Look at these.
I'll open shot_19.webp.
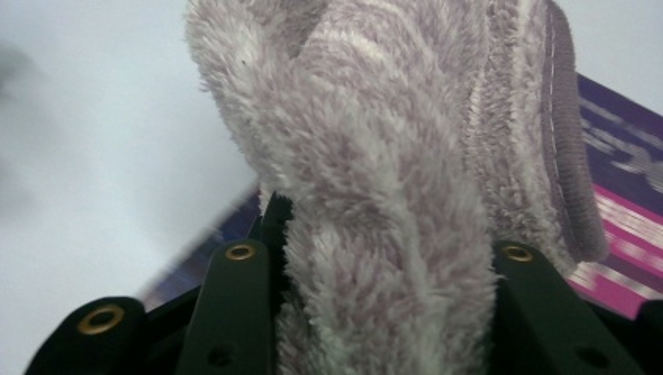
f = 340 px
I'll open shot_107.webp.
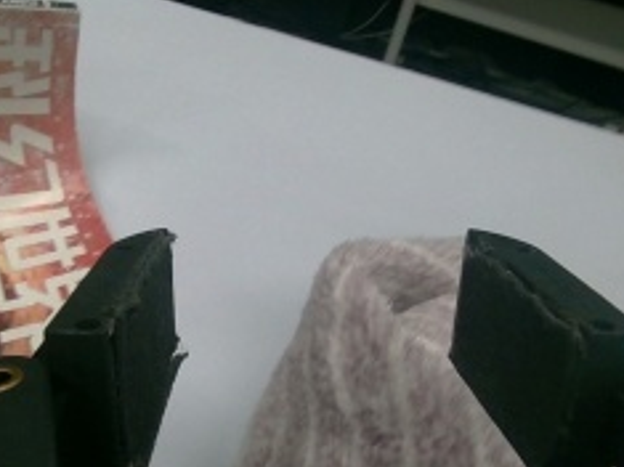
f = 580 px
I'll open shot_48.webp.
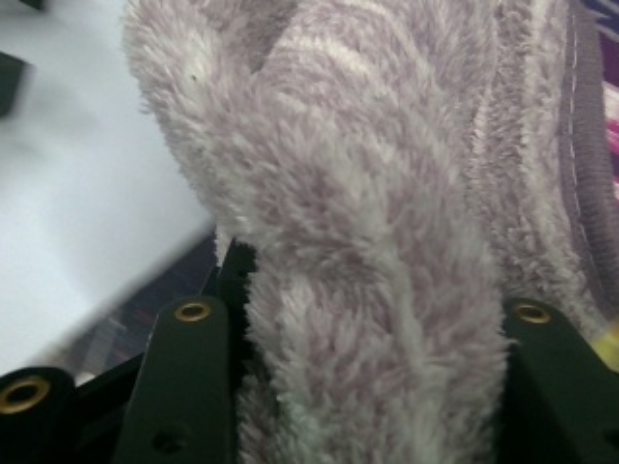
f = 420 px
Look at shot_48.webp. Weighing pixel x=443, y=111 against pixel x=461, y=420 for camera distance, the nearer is pixel x=461, y=420.
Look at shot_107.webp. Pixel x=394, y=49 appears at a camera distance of 1.801m.
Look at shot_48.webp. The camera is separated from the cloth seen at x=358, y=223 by 0.066m.
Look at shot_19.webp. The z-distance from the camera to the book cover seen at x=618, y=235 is 0.123m.
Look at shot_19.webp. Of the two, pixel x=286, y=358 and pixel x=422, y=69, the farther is pixel x=422, y=69.
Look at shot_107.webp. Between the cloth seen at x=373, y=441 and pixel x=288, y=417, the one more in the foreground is the cloth seen at x=373, y=441.
